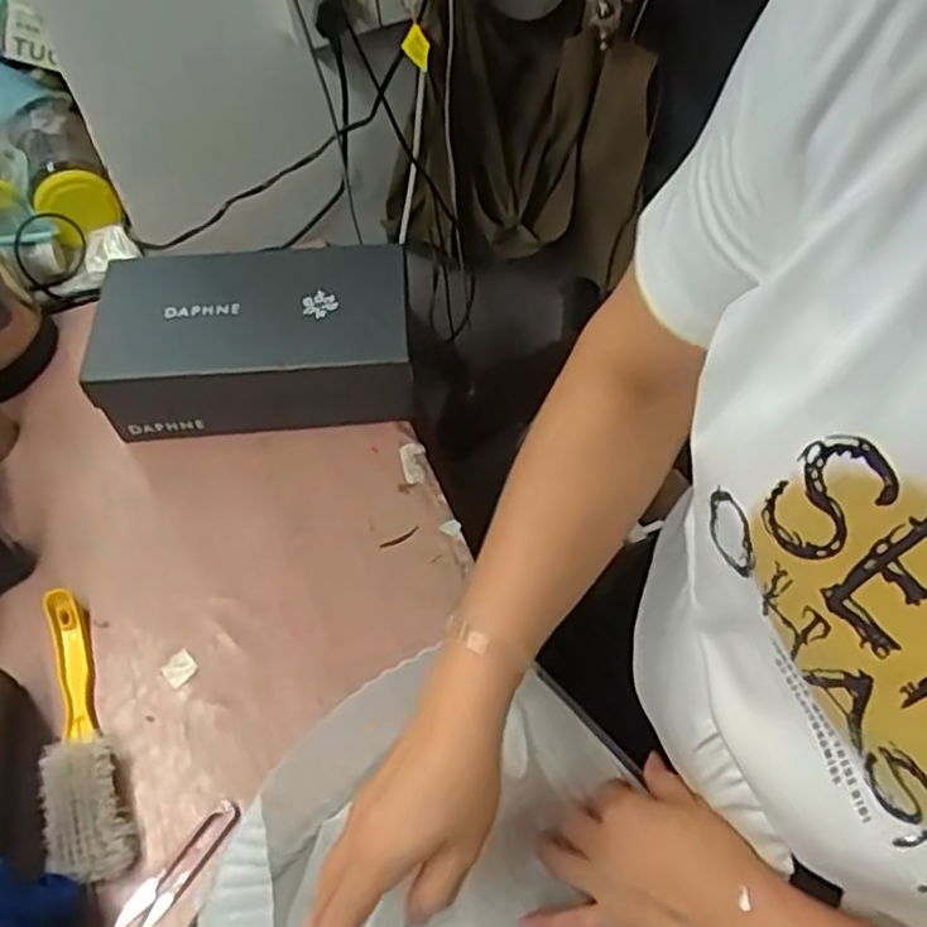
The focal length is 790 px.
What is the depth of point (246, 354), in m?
0.74
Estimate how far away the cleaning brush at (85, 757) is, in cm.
62.1
